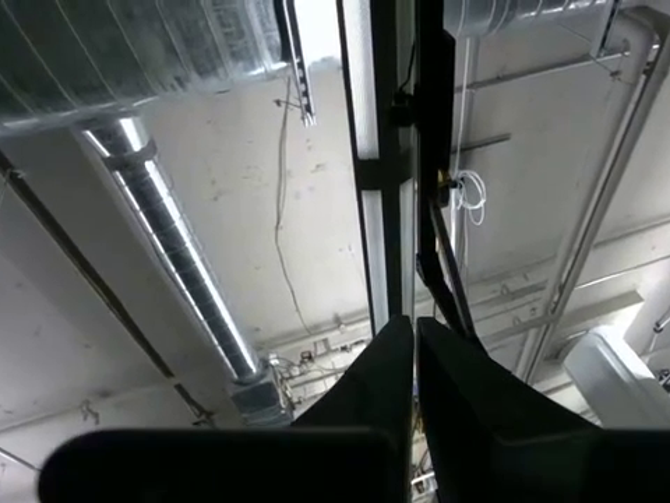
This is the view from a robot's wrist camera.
In the actual world, point x=32, y=169 is how far from point x=634, y=331 in m?
Answer:
4.97
farther from camera: point x=32, y=169 than point x=634, y=331?
Answer:
No
Point x=126, y=84 is how far from point x=335, y=91 in m?
Answer:
1.10
How far apart are point x=59, y=39 and point x=605, y=112 in real space, point to point in m?
Answer:
2.71
Compared to point x=59, y=39, how much farther from the lens is point x=42, y=214 in m?
Answer:
1.01
How much distance separates the camera from point x=605, y=112 in m?
Answer:
2.58
the depth at point x=335, y=91 in m?
Answer:
2.28
Compute the depth of point x=126, y=84 in camera coordinates. Report lengths in m.
Answer:
1.43
